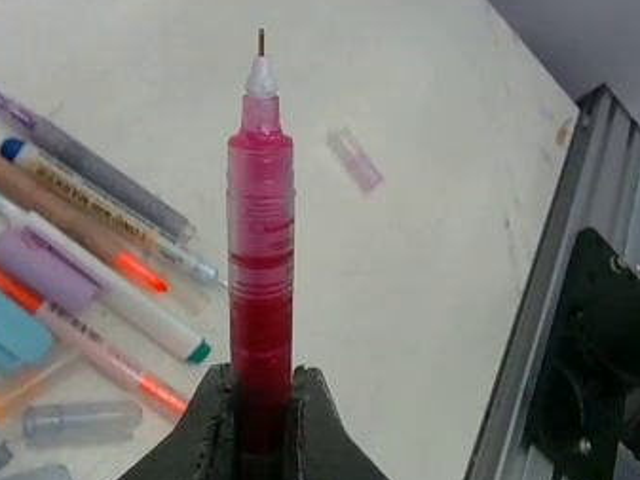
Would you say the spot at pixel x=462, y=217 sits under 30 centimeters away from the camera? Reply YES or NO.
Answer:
NO
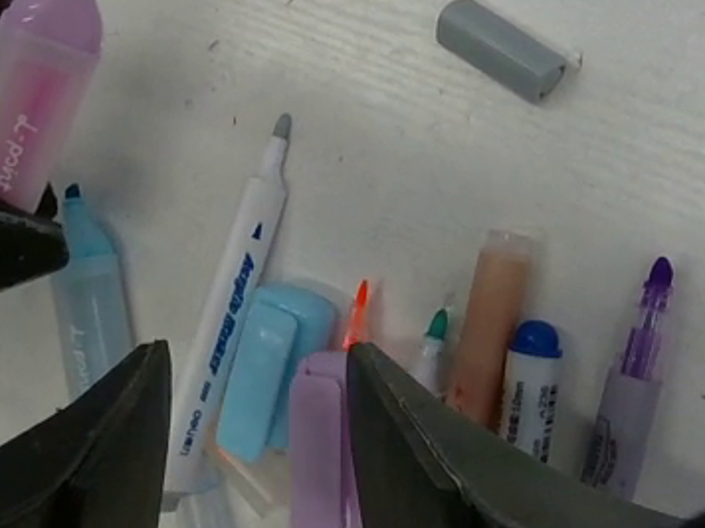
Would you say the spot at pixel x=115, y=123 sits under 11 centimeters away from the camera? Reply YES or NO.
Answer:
NO
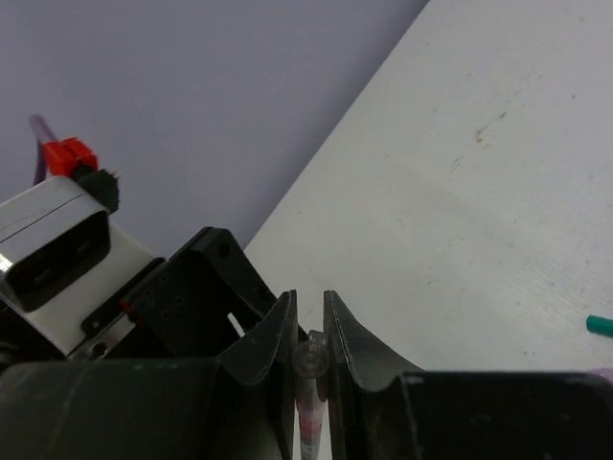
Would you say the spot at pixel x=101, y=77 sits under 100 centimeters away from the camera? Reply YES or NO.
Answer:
YES
